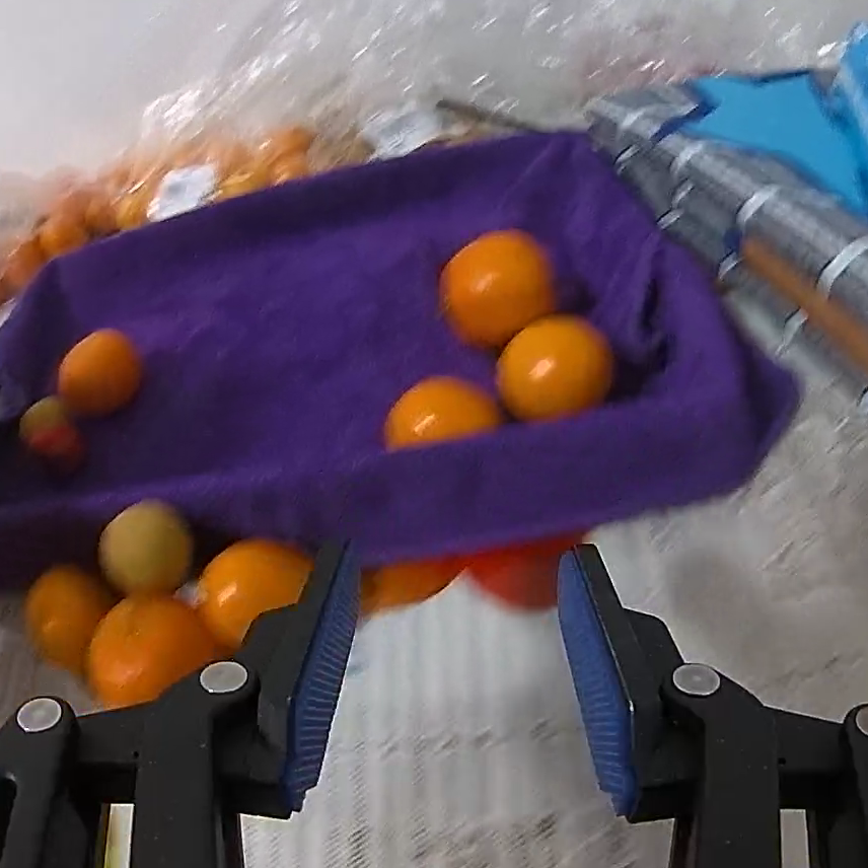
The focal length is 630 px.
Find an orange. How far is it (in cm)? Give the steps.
Location: (497, 285)
Opposite edges: (447, 320), (544, 255)
Apparent span = √((544 − 447)² + (320 − 255)²) = 117 px
Real span ≈ 4.2 cm
Depth = focal length × real span ÷ apparent span = 630 × 4.2 ÷ 117 = 22.6 cm
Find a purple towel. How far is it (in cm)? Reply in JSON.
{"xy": [278, 317], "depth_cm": 28.1}
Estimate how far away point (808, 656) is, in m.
0.14
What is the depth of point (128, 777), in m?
0.06
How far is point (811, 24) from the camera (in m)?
0.35
